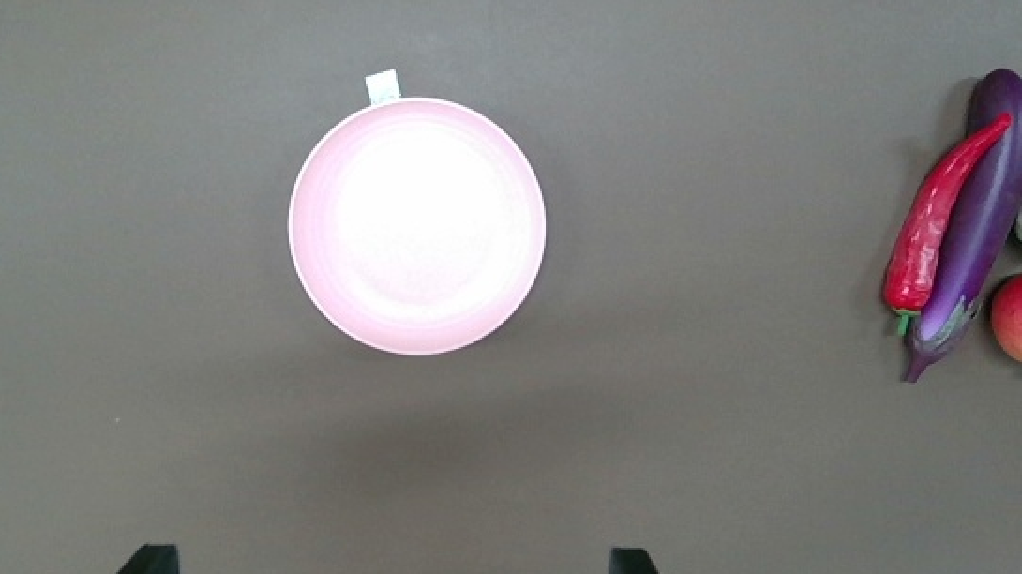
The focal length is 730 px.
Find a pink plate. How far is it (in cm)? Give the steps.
Position in the image: (419, 211)
Opposite edges: (289, 226), (544, 226)
Size in the image = 544 - 289 = 255 px
Actual size ~ 19.7 cm
Depth = focal length * actual size / size in the image = 730 * 19.7 / 255 = 56.4 cm
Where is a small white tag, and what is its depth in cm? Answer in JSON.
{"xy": [381, 85], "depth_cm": 56.8}
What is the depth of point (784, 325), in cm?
59.7
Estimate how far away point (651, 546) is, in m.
0.623
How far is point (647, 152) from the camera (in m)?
0.577
